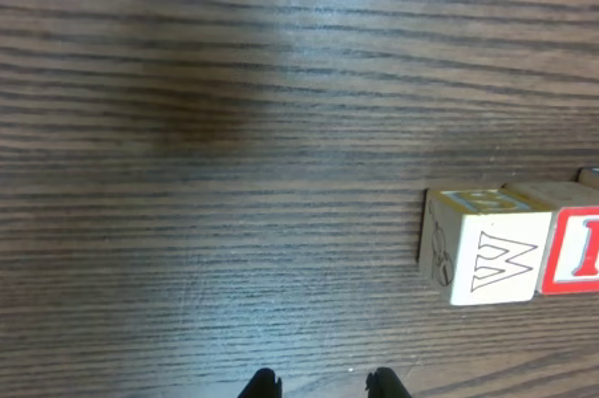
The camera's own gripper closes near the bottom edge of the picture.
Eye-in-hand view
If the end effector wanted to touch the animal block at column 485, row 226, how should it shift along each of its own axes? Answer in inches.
Right by 2.0in; up by 0.8in; forward by 1.8in
